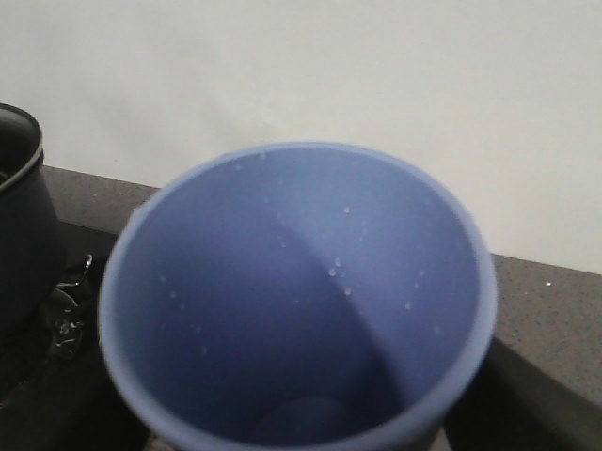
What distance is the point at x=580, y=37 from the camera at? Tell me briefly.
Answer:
The point at x=580, y=37 sits 35 centimetres from the camera.
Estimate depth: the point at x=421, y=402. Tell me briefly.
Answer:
The depth of the point at x=421, y=402 is 6 centimetres.
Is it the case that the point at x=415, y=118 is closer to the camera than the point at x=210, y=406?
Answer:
nope
